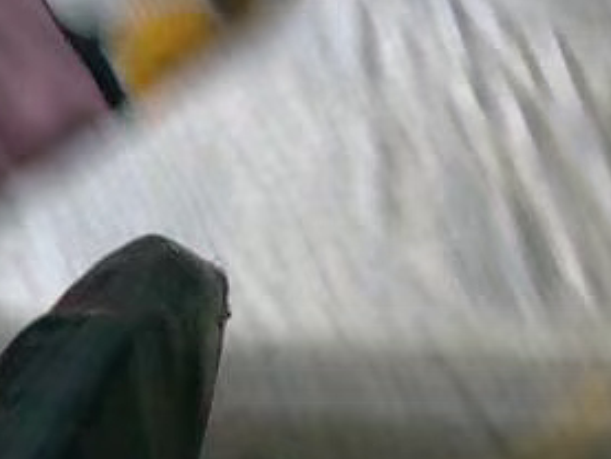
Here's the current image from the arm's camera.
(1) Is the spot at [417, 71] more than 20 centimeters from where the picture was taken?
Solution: Yes.
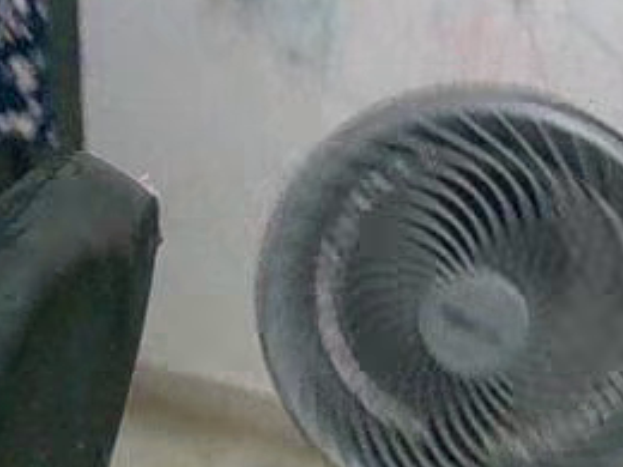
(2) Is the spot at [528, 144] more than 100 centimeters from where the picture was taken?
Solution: No.
